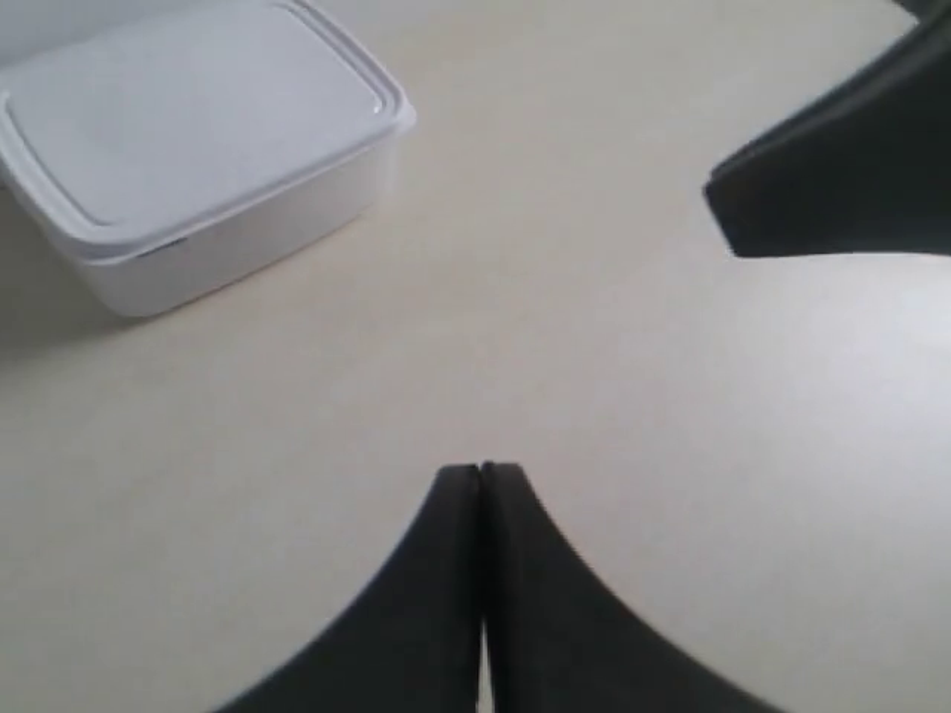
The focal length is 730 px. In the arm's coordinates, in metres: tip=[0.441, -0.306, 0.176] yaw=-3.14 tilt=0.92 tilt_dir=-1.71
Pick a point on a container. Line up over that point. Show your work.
Container: pixel (193, 141)
Going straight down, the gripper lands at: (381, 668)
Offset right in the picture: about -0.107 m
Offset up in the picture: about 0.216 m
Picture right, in the arm's axes = (cos(yaw), sin(yaw)) = (cos(-3.14), sin(-3.14)) = (-1.000, -0.002)
Picture up, in the arm's axes = (-sin(yaw), cos(yaw)) = (0.002, -1.000)
Move = offset right * picture right + offset up * picture up = -0.107 * (-1.000, -0.002) + 0.216 * (0.002, -1.000) = (0.107, -0.216) m
New position = tip + move = (0.441, -0.306) + (0.107, -0.216) = (0.548, -0.522) m
Distance to move = sqrt(0.107^2 + (-0.216)^2) = 0.241 m
Lined up before the move (within 0.02 m)? 0.241 >= 0.02, so no
